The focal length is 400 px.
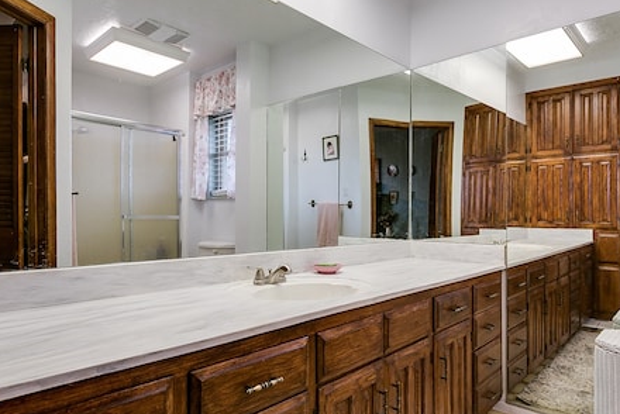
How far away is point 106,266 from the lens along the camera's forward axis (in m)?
1.33

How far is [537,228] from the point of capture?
245 cm

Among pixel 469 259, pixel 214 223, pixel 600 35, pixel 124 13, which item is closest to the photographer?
pixel 124 13

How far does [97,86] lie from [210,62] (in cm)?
48

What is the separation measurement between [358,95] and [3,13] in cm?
178

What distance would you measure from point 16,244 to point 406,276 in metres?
1.50

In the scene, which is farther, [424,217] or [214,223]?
[424,217]

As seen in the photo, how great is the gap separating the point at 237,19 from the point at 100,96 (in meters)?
0.71

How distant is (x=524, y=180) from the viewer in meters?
2.46

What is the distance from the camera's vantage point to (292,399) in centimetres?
112

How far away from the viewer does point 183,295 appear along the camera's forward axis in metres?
1.41

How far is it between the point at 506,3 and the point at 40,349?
275 cm

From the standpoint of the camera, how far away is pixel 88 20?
1301mm

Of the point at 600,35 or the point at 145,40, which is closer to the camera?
the point at 145,40

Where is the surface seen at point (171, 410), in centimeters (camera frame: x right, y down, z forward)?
(-30, 44, 85)

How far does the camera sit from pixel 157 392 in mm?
827

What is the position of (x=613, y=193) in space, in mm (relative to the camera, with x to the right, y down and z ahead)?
(1592, -71, 2186)

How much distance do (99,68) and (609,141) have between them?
7.99ft

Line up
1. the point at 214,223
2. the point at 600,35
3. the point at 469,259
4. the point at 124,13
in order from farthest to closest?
the point at 469,259, the point at 600,35, the point at 214,223, the point at 124,13

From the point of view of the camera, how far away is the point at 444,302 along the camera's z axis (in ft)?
5.86

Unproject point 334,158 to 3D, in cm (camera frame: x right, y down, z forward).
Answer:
(14, -28, 230)

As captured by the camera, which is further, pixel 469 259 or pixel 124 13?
pixel 469 259

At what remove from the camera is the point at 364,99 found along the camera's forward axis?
250 cm
